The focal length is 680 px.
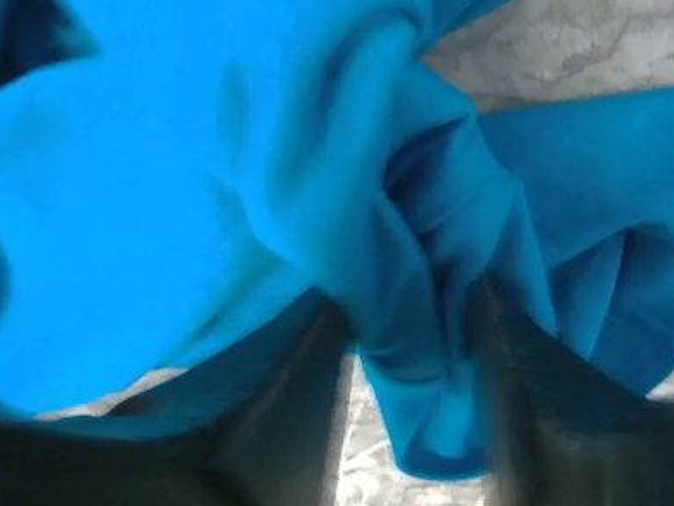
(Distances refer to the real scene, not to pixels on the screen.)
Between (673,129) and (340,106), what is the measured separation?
69 mm

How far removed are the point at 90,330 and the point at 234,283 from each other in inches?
1.63

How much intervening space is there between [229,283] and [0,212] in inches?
2.15

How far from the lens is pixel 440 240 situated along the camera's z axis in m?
0.130

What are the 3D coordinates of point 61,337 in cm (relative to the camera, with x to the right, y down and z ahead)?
(-6.3, 1.9, 16.9)

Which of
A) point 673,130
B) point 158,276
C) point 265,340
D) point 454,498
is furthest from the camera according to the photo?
point 454,498

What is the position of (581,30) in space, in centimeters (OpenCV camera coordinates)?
(5.0, -4.6, 13.2)

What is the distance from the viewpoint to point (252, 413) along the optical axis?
76 mm

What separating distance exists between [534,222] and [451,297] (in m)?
0.023

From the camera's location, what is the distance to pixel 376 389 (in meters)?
0.149

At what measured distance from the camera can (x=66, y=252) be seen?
0.158 m

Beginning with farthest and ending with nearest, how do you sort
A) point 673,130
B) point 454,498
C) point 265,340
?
point 454,498 > point 673,130 > point 265,340

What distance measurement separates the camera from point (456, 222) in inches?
5.05

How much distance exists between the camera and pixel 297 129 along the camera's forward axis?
0.359 feet

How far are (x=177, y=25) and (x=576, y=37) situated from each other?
78 millimetres

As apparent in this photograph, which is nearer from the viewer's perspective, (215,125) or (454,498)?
(215,125)

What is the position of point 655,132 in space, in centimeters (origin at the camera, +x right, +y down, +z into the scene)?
(6.4, -2.4, 12.8)

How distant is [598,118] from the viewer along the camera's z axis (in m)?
0.131

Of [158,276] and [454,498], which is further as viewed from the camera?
[454,498]

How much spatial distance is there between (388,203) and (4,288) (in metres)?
0.098

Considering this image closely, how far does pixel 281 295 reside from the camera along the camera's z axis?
0.147 meters

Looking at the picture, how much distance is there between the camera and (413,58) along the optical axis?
0.371 feet
